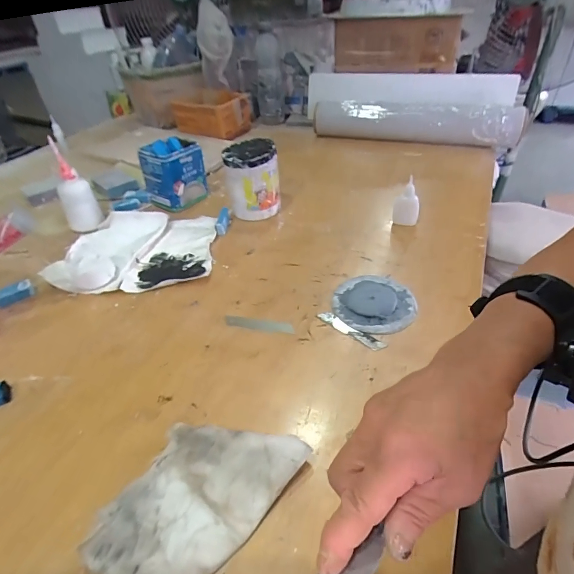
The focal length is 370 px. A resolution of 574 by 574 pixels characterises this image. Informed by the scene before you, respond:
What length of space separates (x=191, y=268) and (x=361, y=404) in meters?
0.356

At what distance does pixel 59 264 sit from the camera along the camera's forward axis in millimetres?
571

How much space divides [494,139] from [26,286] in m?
1.031

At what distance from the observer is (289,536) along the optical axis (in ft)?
1.035

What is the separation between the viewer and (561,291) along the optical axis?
0.820ft

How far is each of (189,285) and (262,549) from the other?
0.368 metres

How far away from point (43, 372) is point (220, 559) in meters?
0.320

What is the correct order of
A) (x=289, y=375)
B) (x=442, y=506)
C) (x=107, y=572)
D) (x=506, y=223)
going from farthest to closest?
(x=506, y=223)
(x=289, y=375)
(x=107, y=572)
(x=442, y=506)

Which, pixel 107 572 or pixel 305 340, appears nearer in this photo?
pixel 107 572

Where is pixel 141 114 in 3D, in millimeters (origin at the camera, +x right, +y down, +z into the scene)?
(-453, -538, 1140)

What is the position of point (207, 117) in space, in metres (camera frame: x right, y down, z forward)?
(-0.216, -0.461, 0.996)

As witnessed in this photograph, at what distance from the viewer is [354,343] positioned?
0.473 meters

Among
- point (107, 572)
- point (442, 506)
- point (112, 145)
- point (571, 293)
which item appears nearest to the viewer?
point (442, 506)

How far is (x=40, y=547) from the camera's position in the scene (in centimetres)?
32.0

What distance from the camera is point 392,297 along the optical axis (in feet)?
1.722

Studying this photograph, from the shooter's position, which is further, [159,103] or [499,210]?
[159,103]

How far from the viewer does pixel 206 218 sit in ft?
2.340

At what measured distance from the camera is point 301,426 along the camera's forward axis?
1.277 feet

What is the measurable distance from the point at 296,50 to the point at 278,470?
3.473 feet

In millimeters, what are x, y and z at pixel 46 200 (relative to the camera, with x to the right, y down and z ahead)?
(-532, -192, 812)

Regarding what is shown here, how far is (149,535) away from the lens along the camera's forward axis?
317mm

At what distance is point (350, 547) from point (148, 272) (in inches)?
20.40

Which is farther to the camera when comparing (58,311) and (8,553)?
(58,311)
